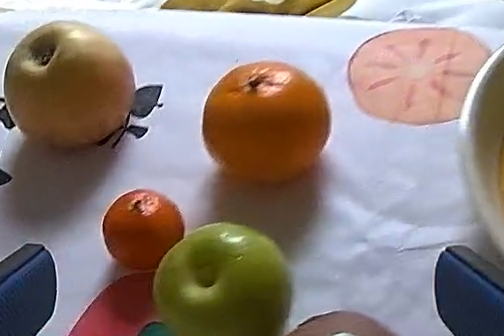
Query: Reading the photo as a north-up map, which of the small mandarin located at (144, 228) or the yellow pear would you reach first when walking in from its northern edge?
Result: the yellow pear
Query: Measured horizontally, which side edge of the photo is a shorter distance from the small mandarin located at (144, 228): right or left?
Result: left
Query: To slide the yellow pear away from the small mandarin located at (144, 228), which way do I push it, left or right, from the camera's view?
Result: left
Query: Where should a robot be, right or left of the yellow pear, to push it away from the side edge of the picture it's nearest?
Result: left
